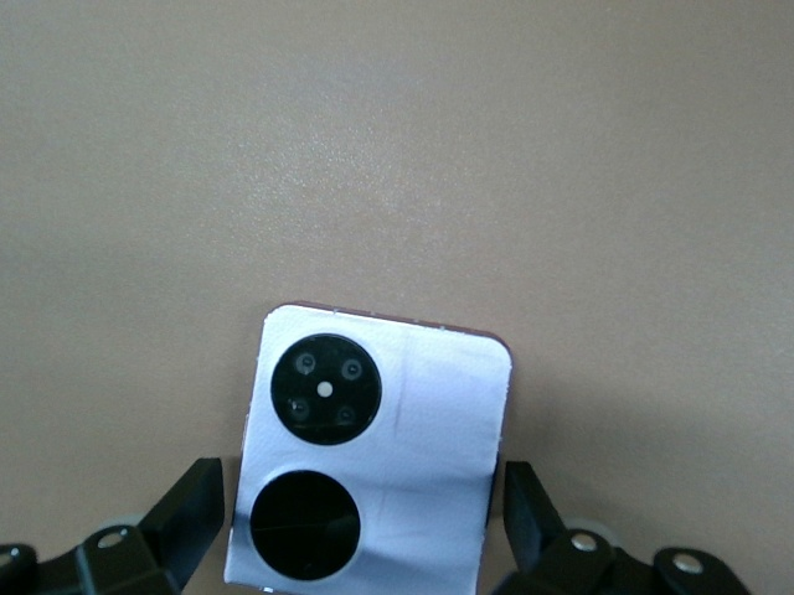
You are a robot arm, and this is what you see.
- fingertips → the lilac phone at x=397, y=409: 3.7 centimeters
